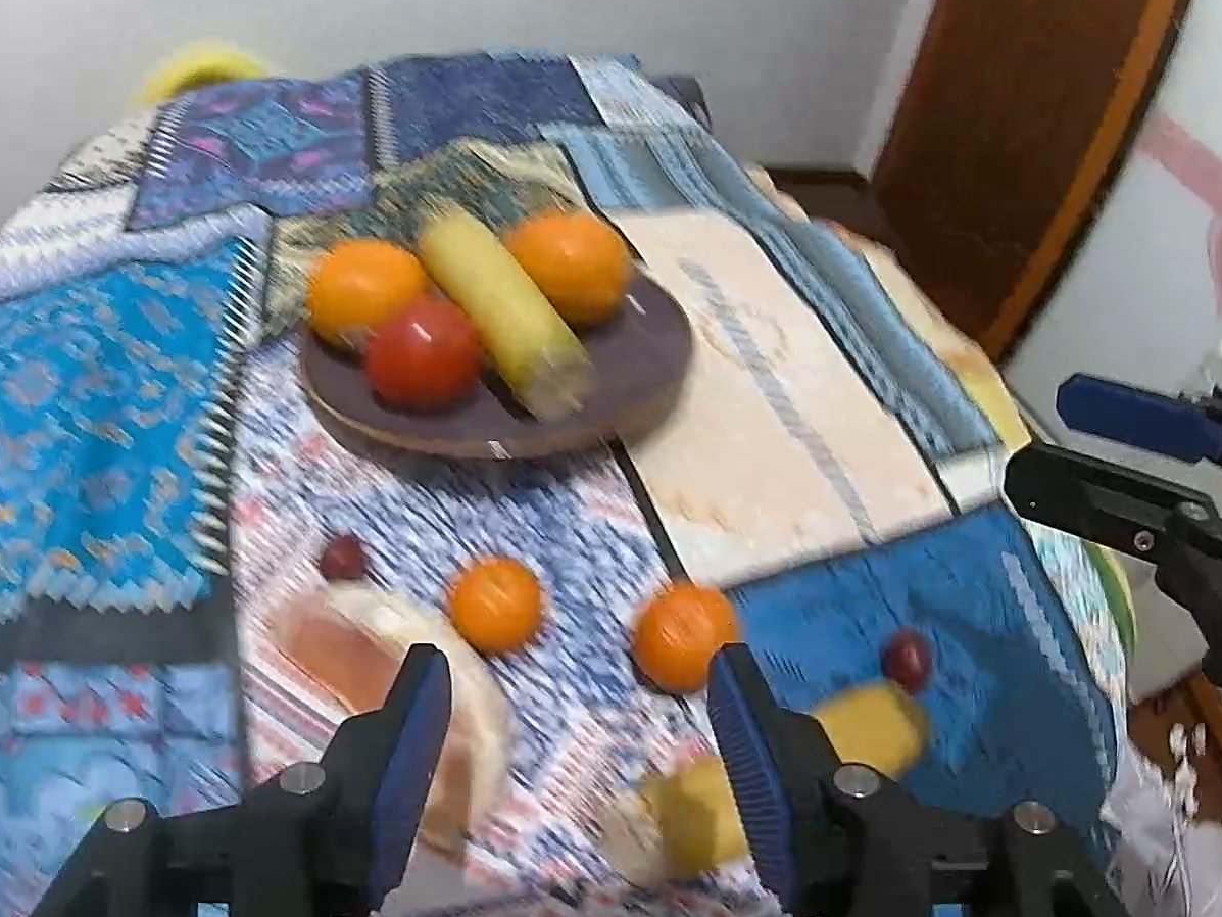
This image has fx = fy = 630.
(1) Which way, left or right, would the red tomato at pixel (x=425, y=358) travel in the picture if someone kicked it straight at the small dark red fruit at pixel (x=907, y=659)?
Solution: Right
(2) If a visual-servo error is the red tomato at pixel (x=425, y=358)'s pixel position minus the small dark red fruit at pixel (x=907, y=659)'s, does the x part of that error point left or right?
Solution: Left
